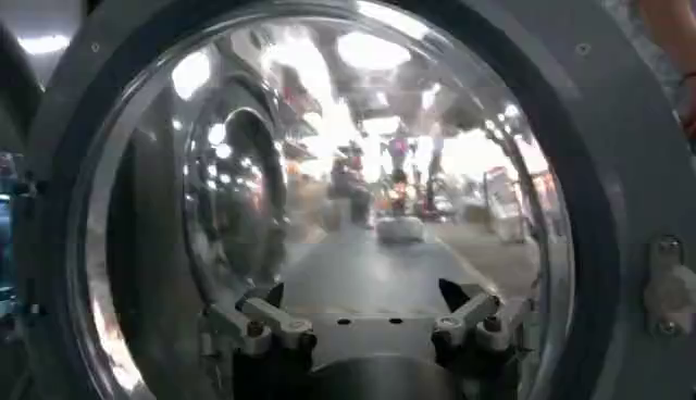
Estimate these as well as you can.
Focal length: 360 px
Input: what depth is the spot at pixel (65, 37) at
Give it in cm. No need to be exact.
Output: about 40 centimeters
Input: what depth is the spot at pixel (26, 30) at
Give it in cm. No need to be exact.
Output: about 35 centimeters
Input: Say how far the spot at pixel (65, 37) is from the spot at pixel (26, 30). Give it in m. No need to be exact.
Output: about 0.05 meters
